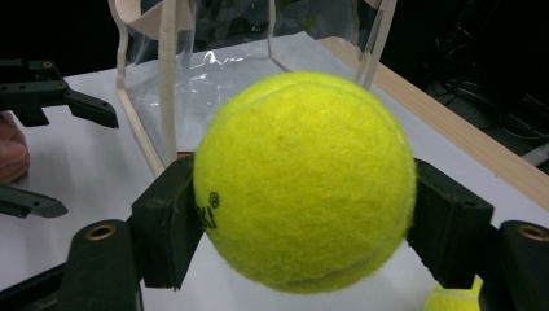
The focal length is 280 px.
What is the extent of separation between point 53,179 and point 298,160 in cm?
31.2

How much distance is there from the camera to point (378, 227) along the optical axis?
67 mm

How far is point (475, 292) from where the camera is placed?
0.595ft

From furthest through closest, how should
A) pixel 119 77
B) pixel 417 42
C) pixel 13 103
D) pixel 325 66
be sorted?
pixel 417 42 > pixel 325 66 > pixel 119 77 > pixel 13 103

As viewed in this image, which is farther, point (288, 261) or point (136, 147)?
point (136, 147)

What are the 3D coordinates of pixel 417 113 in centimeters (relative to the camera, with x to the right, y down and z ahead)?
(22.4, -6.5, 43.8)

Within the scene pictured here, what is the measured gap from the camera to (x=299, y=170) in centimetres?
6.3

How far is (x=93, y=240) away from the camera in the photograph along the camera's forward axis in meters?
0.060

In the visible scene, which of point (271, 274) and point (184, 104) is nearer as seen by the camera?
point (271, 274)

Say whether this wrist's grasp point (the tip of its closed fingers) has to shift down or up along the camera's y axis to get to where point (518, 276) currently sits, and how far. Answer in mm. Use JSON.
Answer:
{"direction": "down", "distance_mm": 16}

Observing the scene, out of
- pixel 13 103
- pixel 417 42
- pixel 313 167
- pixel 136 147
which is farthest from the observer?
pixel 417 42

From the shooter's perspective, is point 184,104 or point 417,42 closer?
point 184,104

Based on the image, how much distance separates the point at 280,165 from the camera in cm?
6.4

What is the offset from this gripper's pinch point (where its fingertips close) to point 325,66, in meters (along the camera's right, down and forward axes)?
(0.078, -0.155, 0.361)

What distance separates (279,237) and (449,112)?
48.6cm

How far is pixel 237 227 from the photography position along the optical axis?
6.9 cm

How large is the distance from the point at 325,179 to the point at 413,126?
37.4 cm

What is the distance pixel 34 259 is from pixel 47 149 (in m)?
0.129

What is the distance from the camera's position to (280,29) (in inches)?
19.99

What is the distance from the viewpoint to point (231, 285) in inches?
8.91

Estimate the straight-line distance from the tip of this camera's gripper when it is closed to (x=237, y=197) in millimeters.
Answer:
48

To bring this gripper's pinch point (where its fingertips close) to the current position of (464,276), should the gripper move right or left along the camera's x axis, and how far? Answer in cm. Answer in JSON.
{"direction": "right", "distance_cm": 4.0}

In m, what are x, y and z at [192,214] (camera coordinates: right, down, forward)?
(-0.024, 0.017, 0.081)

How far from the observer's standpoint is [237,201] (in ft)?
0.222

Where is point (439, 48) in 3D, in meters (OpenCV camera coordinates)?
(0.908, -0.584, 1.533)

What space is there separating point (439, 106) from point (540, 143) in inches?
54.08
